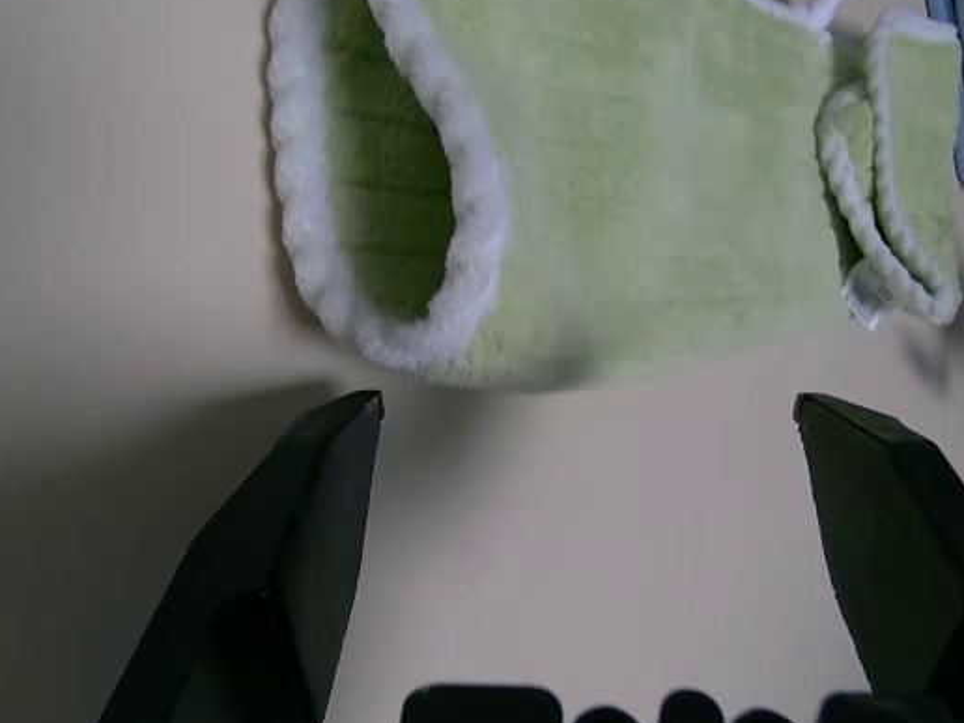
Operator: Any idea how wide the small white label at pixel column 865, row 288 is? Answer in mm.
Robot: About 17 mm.
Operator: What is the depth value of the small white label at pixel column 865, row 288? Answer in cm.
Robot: 27.8 cm.
